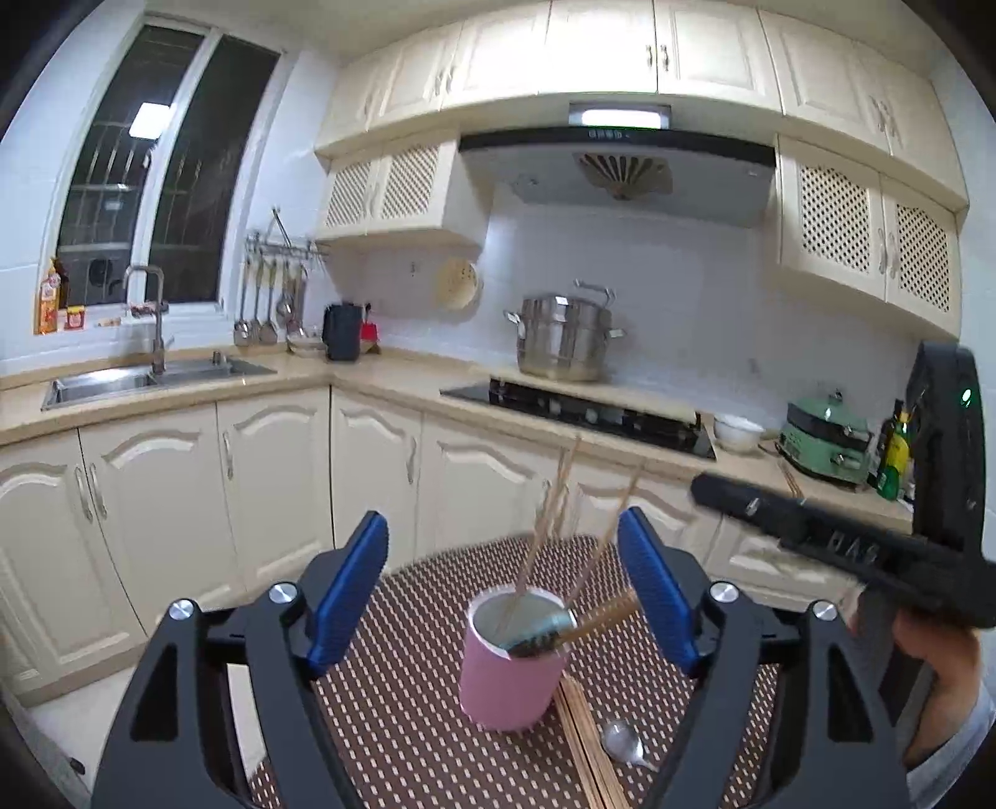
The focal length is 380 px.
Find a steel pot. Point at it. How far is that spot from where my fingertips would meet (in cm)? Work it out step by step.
Where the fingertips would meet: pixel (500, 515), depth ≈ 13.1 cm
Steel pot: pixel (567, 338), depth ≈ 102.2 cm
Forward = object depth - fingertip depth = 102.2 - 13.1 = 89.1 cm
Right of the fingertips ≈ 18.2 cm
Down from the fingertips ≈ -24.4 cm
Straight-line distance = √(forward² + right² + down²) = √(89.1² + 18.2² + (-24.4)²) = 94.2 cm
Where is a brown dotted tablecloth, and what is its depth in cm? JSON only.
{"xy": [405, 716], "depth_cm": 24.1}
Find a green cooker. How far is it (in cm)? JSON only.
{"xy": [822, 441], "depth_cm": 69.0}
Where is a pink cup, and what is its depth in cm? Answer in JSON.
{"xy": [511, 673], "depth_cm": 21.9}
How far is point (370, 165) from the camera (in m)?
1.28
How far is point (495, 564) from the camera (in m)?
0.48
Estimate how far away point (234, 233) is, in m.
1.16
